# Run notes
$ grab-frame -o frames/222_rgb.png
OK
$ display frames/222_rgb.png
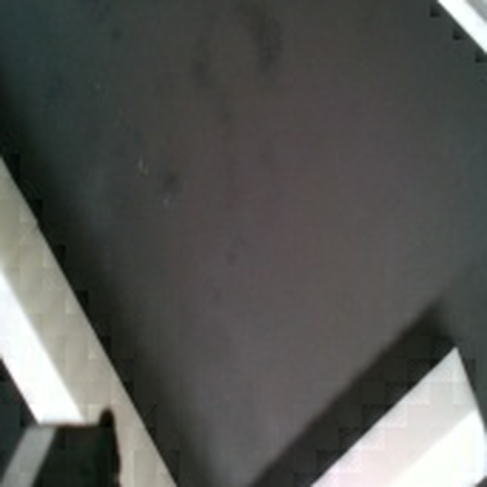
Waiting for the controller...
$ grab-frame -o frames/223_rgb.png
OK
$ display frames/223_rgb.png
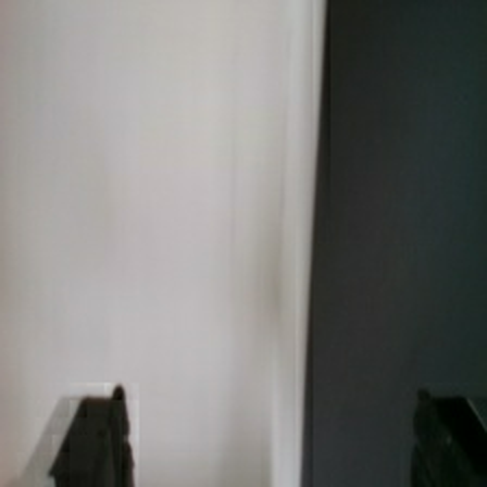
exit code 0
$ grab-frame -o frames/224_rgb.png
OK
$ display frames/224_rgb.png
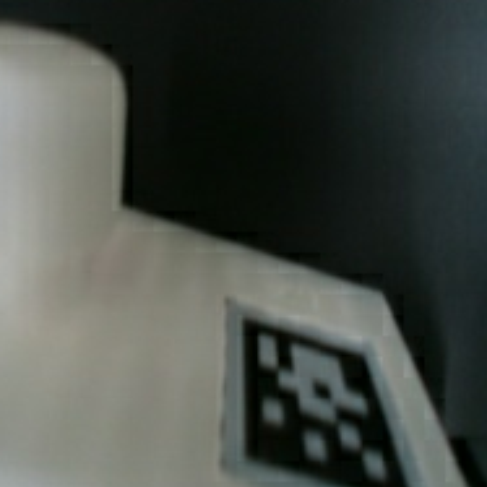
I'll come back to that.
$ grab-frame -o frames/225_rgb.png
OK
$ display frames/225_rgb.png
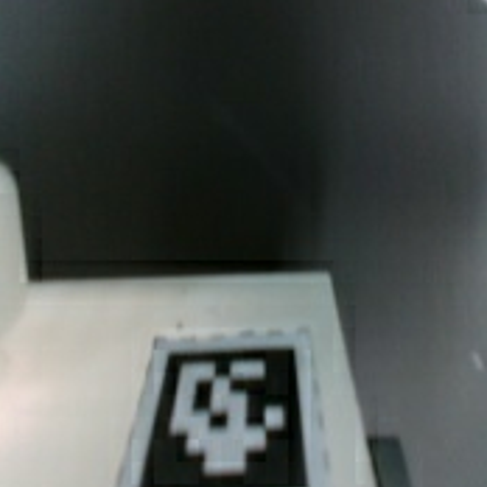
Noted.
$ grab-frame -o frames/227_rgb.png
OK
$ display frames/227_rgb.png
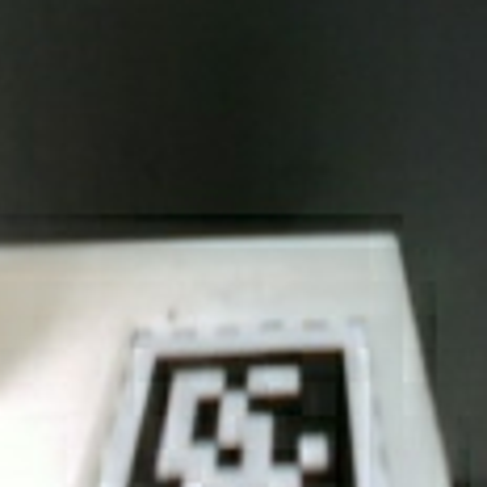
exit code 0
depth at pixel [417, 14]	130mm
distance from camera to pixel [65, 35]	137mm
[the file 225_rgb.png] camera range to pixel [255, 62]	89mm
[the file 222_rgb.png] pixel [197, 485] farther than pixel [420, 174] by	54mm
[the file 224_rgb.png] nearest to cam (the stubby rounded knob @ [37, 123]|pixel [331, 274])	the stubby rounded knob @ [37, 123]
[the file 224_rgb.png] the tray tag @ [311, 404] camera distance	54mm
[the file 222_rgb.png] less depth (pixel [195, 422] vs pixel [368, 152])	pixel [368, 152]
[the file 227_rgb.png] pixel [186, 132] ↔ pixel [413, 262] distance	51mm
